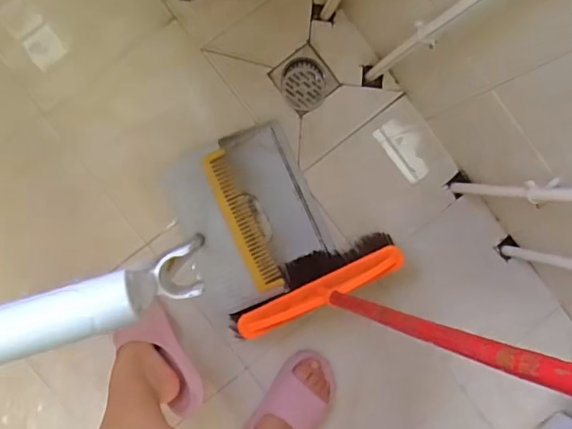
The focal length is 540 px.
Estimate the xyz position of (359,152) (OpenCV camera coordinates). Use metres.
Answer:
(0.140, -0.119, 1.038)

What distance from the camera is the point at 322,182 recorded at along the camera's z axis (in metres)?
1.04

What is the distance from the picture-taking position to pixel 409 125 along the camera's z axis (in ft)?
3.45

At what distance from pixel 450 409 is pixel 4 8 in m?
1.10

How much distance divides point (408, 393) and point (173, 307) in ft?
1.60

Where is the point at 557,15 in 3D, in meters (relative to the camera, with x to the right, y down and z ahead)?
(0.303, -0.223, 0.609)

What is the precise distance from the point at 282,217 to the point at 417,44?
39.4 centimetres

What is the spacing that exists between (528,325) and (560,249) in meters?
0.20

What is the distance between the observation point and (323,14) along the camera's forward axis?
1031mm

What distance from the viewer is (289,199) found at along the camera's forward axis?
1029 millimetres

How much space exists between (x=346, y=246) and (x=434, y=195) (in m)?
0.21

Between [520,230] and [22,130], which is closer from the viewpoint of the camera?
[22,130]

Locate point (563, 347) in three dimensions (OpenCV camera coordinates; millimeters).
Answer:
(571, 274, 1117)

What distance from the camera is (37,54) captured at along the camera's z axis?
95.2cm

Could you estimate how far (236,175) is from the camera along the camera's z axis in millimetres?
1006

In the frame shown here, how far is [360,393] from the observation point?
3.491 feet

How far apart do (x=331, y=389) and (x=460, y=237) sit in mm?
401

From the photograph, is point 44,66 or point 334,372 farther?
point 334,372

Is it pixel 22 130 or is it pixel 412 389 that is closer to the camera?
pixel 22 130

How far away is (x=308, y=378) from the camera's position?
3.314ft

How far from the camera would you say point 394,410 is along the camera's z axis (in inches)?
42.13
